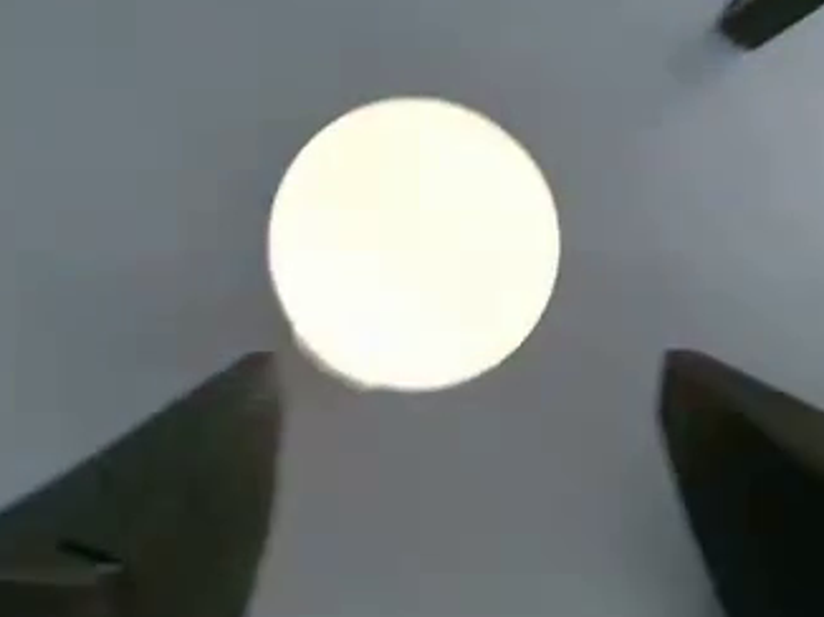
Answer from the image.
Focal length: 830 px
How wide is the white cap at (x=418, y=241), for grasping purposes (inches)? I'd put it at 1.8 in.
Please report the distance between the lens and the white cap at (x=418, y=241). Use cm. About 12.8 cm from the camera.
